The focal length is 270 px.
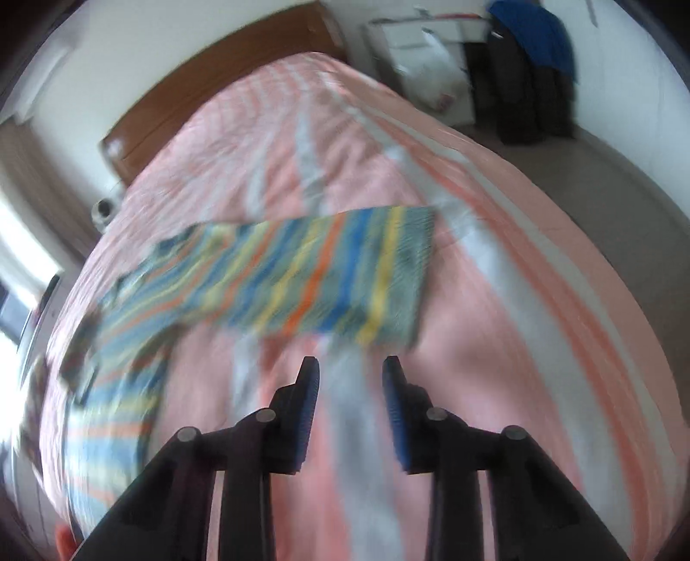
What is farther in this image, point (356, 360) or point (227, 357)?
point (227, 357)

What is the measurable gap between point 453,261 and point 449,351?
61mm

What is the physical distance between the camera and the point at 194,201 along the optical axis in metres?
0.45

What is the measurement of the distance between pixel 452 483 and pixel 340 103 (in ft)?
2.51

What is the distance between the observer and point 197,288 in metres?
0.26

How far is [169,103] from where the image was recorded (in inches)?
40.47

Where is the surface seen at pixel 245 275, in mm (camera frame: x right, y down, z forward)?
(-97, -19, 235)

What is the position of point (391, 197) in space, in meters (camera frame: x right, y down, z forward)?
(0.036, -0.084, 0.215)

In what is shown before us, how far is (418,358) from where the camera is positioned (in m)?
0.14

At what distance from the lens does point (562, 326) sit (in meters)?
0.11

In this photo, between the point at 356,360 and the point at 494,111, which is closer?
the point at 356,360

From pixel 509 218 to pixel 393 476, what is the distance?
7.67 inches

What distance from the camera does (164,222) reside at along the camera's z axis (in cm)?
46.9

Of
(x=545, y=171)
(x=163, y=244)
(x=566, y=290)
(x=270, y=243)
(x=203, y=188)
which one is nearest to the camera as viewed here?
(x=566, y=290)

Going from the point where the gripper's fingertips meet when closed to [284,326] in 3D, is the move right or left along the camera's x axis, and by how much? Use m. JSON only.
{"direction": "left", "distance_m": 0.047}

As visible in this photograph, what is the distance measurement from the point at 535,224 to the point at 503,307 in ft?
0.30

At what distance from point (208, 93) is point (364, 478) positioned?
1.79 m

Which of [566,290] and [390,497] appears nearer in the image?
[390,497]

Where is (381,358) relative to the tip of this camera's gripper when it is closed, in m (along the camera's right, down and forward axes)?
(0.017, -0.002, 0.013)

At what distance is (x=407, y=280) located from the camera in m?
0.16

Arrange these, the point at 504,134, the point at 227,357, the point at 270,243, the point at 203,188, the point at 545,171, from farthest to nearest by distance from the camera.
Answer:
the point at 504,134 > the point at 545,171 > the point at 203,188 > the point at 270,243 > the point at 227,357

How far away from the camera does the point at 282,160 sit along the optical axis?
337mm

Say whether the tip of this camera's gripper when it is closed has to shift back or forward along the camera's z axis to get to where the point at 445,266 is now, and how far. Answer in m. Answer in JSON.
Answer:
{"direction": "forward", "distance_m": 0.032}

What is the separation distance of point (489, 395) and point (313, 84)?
1260 millimetres

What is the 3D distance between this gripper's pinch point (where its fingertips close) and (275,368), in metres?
0.06

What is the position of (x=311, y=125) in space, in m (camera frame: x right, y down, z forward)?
(-0.071, -0.322, 0.426)

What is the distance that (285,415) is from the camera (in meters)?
0.08
